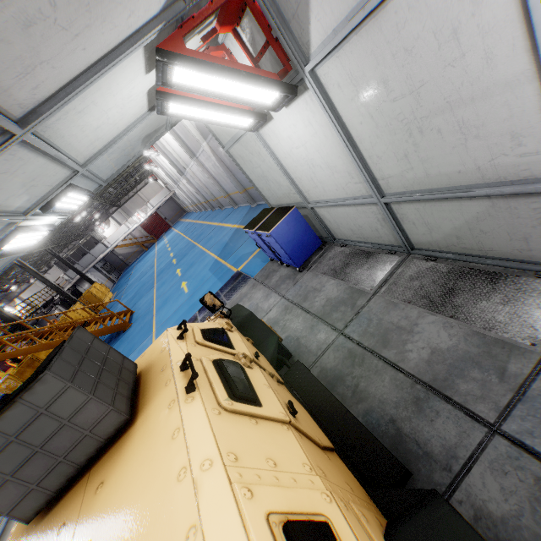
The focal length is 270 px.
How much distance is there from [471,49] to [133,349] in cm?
1226

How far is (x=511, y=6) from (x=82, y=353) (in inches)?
133

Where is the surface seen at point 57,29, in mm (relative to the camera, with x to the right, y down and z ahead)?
(-1361, -1545, 1731)

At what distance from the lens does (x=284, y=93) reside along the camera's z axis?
3.26 meters

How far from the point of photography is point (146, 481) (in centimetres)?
116

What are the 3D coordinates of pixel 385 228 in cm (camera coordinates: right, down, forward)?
(183, -67, 430)

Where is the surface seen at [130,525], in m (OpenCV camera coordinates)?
(-0.54, 0.98, 1.04)

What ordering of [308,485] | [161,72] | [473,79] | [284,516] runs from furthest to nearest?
1. [161,72]
2. [473,79]
3. [308,485]
4. [284,516]

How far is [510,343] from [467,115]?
6.82 feet

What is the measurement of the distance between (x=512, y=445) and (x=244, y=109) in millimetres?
4792

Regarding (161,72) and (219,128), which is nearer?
(161,72)

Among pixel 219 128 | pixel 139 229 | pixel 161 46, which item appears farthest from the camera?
pixel 139 229

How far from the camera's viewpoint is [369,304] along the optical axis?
13.2 feet

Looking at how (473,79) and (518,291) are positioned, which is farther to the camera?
(518,291)

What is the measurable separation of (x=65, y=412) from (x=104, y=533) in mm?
606

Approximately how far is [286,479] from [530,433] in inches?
84.1

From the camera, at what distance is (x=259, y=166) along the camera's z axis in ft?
19.8

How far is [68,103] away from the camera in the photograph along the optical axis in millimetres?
2375

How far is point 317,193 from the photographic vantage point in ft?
16.6

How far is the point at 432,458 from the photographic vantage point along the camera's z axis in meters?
2.30

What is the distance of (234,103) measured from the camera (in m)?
3.99

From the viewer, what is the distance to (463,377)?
8.45 feet

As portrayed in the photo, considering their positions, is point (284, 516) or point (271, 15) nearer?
point (284, 516)
